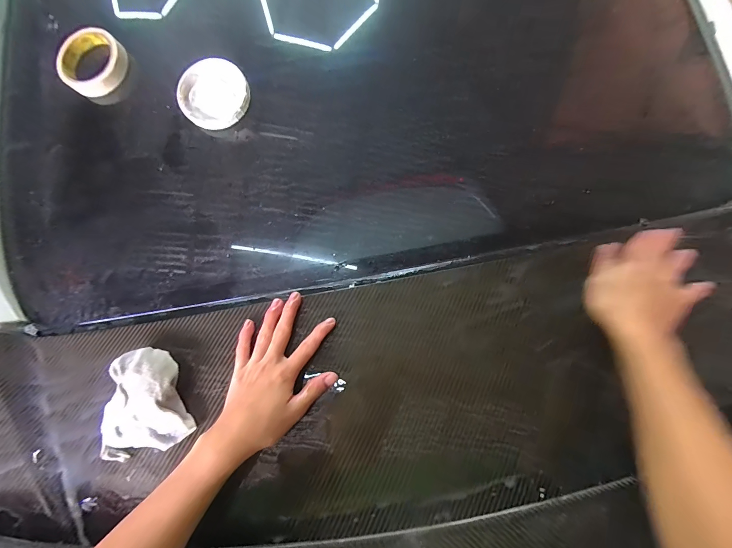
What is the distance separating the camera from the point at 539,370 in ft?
1.25

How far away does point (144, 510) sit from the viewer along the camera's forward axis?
29.7cm

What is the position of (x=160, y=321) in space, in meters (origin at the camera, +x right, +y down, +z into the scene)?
(-0.272, 0.063, 0.416)

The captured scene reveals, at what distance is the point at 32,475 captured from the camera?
36.3 cm

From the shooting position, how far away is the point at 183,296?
1.421 feet

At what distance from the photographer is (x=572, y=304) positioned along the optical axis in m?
0.39

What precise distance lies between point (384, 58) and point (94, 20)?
102.7cm

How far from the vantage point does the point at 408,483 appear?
13.86 inches

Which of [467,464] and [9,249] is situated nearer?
[467,464]

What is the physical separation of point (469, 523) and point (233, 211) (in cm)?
46.5

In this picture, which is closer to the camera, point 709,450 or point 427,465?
point 709,450

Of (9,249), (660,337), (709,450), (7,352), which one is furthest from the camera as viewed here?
(9,249)

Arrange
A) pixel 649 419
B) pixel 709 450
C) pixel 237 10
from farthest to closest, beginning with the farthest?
pixel 237 10
pixel 649 419
pixel 709 450

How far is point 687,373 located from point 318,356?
0.37 metres

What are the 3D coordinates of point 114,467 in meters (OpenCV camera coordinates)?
(-0.292, 0.225, 0.365)

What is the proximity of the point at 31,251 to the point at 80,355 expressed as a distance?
0.17 m

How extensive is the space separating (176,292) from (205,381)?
131mm

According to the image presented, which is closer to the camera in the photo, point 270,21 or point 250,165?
point 250,165

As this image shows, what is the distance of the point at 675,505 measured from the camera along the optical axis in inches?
9.77

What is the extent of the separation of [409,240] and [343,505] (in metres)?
0.33

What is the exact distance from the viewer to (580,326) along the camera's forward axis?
0.38 m

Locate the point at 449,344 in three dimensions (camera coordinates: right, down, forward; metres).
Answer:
(0.105, 0.088, 0.396)

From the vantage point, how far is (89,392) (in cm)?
39.3
